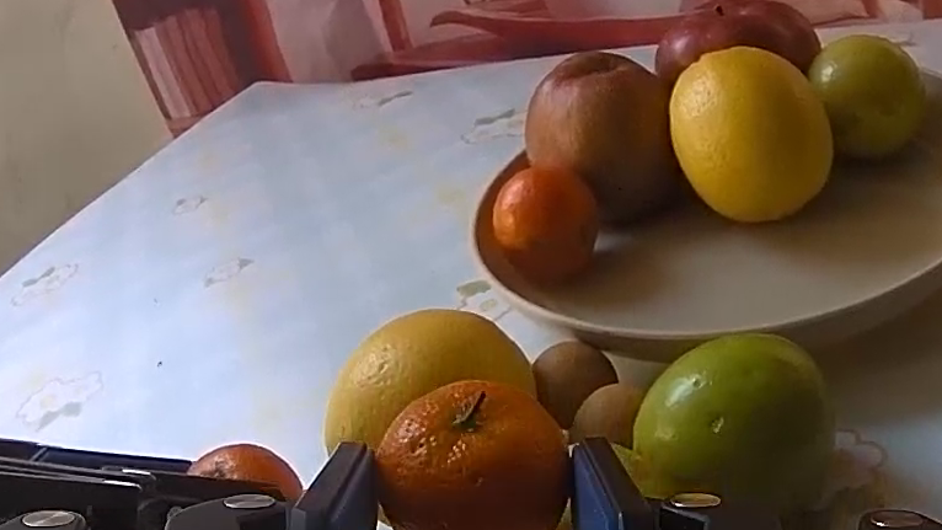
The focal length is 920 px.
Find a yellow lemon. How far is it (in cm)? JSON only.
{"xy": [750, 126], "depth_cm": 28.4}
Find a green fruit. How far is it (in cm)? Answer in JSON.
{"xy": [737, 419], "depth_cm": 19.0}
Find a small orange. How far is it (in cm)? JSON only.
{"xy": [470, 464], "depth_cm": 13.6}
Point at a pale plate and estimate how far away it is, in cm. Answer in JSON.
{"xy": [887, 231], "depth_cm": 28.5}
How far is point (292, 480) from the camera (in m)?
0.247
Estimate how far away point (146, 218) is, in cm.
54.0
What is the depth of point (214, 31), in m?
0.819
